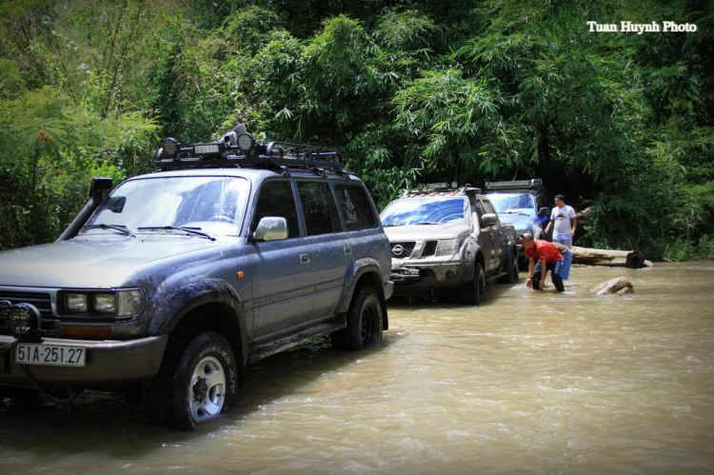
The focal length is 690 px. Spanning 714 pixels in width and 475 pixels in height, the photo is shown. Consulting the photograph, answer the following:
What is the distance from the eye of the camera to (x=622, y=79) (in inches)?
789

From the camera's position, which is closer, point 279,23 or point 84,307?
point 84,307

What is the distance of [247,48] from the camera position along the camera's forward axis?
64.2ft

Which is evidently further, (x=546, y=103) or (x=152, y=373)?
(x=546, y=103)

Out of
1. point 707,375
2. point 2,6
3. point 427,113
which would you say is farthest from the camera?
point 427,113

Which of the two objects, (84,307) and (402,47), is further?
(402,47)

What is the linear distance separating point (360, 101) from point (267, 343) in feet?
45.3

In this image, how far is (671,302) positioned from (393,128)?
350 inches

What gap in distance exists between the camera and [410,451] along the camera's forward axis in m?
4.34

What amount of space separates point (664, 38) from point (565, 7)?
3.14 metres

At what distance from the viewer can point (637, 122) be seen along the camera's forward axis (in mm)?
19547

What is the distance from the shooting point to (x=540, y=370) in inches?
255

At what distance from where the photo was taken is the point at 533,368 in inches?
259

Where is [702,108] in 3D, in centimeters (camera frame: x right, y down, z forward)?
(1070, -401, 2148)

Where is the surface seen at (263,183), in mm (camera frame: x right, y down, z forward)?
(-815, -472, 6023)

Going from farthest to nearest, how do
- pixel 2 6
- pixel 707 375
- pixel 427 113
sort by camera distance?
pixel 427 113 > pixel 2 6 > pixel 707 375

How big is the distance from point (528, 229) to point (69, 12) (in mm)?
13049

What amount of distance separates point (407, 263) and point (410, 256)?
13 cm

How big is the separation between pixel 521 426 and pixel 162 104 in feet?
44.7

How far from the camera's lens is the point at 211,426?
4.80m

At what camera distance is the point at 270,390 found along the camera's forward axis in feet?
19.7

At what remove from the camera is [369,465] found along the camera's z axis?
412cm

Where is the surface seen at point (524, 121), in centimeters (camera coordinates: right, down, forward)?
(445, -309, 1845)
